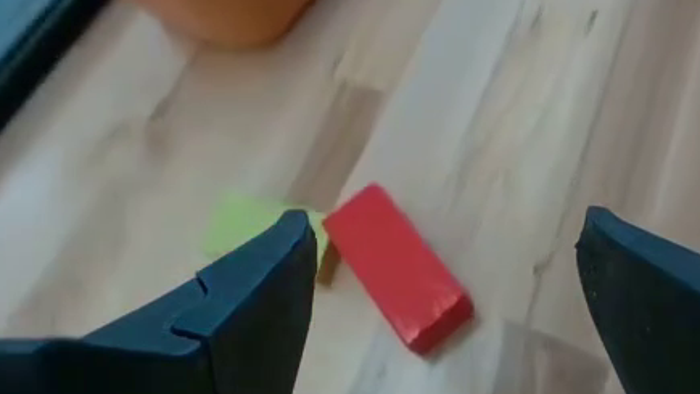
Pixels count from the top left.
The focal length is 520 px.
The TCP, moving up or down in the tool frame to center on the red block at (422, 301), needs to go 0.063 meters down.
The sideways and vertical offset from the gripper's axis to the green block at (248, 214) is 0.082 meters left and 0.060 meters down.
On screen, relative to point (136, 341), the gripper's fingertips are higher.
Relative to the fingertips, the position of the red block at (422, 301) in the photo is lower.
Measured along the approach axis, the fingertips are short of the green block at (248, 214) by 0.126 meters.
